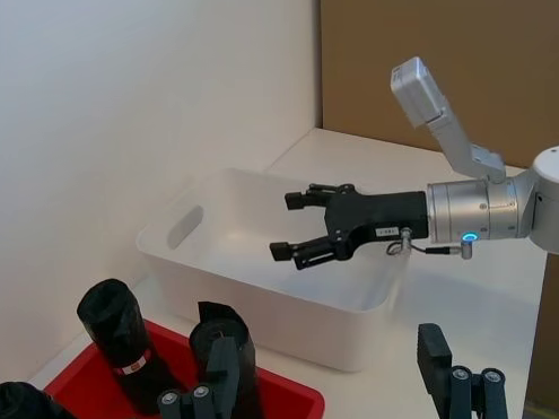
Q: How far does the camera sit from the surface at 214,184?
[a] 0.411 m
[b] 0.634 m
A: [b]
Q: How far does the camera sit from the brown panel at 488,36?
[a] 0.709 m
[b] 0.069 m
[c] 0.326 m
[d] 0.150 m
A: [a]
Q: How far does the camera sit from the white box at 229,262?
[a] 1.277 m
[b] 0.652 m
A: [b]
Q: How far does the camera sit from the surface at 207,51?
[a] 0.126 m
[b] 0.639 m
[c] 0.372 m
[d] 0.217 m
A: [b]
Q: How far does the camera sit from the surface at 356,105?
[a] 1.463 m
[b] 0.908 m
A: [b]
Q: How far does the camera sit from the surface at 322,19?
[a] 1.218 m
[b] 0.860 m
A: [b]
